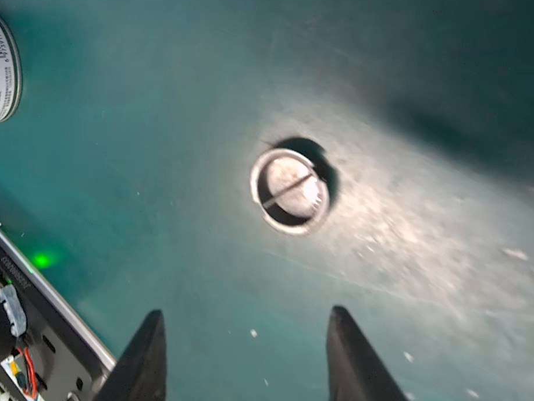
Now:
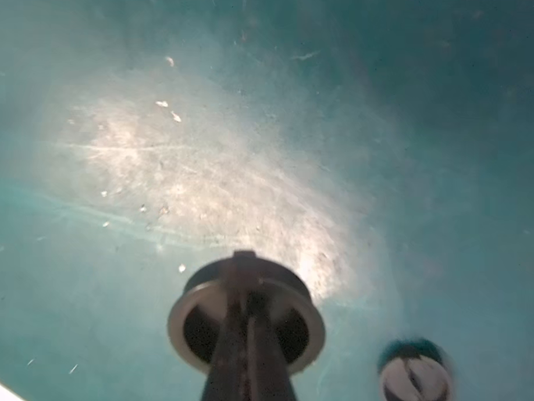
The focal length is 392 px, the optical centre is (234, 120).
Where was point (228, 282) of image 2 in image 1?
moved
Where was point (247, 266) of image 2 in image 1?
moved
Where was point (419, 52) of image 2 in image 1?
out of view
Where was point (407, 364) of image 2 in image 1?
out of view
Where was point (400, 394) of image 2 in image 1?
out of view
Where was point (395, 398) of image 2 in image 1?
out of view
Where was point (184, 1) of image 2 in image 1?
out of view
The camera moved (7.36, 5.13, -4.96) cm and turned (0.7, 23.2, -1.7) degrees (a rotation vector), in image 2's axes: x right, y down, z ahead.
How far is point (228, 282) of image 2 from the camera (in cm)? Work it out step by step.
Same point in image 1: it moved, so can't triangulate
Depth by eye ≈ 9.2 cm
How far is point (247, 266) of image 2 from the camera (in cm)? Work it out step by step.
Same point in image 1: it moved, so can't triangulate
Depth by eye ≈ 9.3 cm
